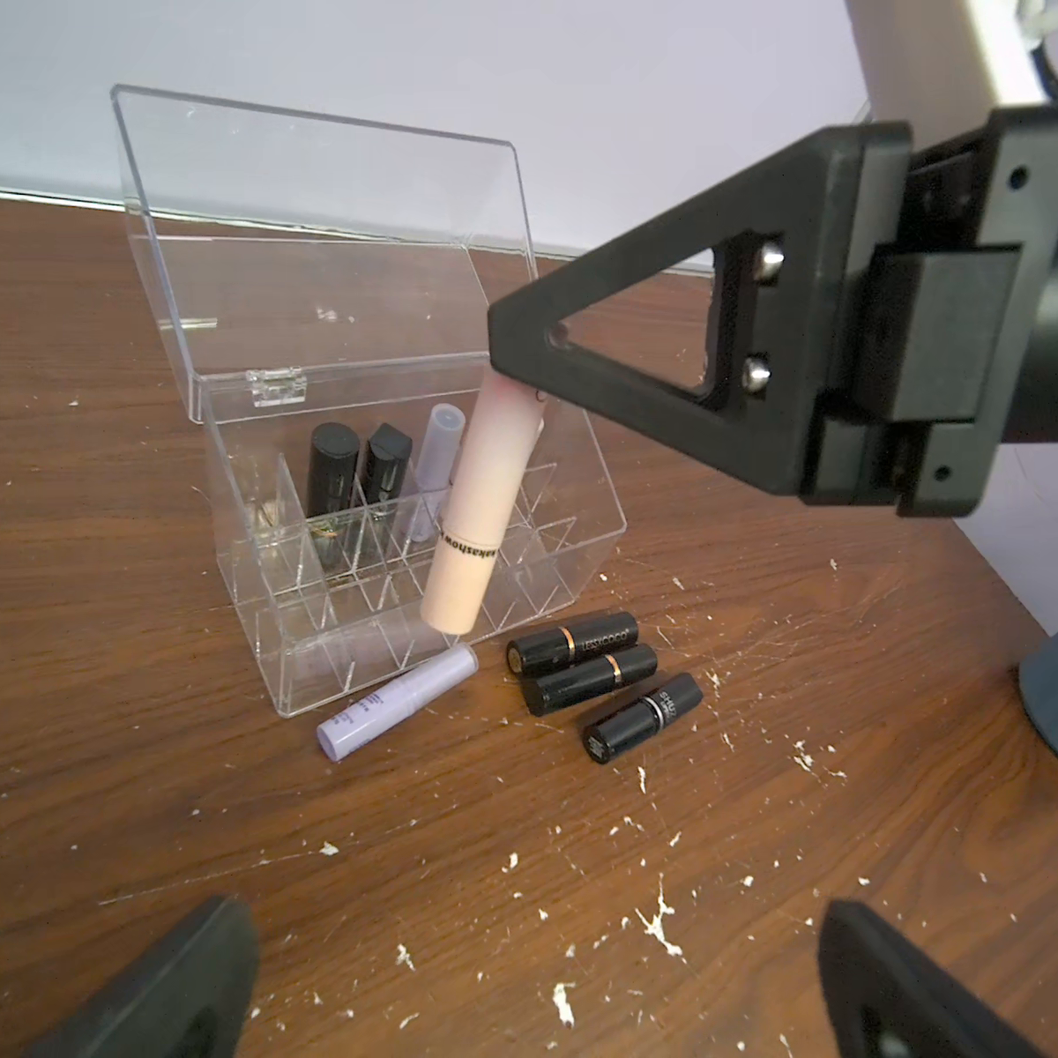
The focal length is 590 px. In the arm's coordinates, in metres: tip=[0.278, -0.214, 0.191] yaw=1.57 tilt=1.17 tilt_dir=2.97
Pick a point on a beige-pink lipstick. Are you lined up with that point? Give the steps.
Beige-pink lipstick: pixel (476, 524)
Spot straight below the gripper: (359, 1009)
Error right in the picture ≈ -0.006 m, after correcting for the viewing angle (in raw pixels, the point is right of the landing spot)
Error up in the picture ≈ 0.097 m
Picture right, in the arm's axes = (cos(yaw), sin(yaw)) = (cos(1.57), sin(1.57)) = (0.001, 1.000)
Picture up, in the arm's axes = (-sin(yaw), cos(yaw)) = (-1.000, 0.001)
Move = error right · picture right + error up · picture up = -0.006 · (0.001, 1.000) + 0.097 · (-1.000, 0.001) = (-0.097, -0.006) m
Goal = tip + move = (0.278, -0.214) + (-0.097, -0.006) = (0.181, -0.220) m
Length of the move = √((-0.097)² + (-0.006)²) = 0.097 m
Lined up (within 0.02 m)? 0.097 ≥ 0.02, so no
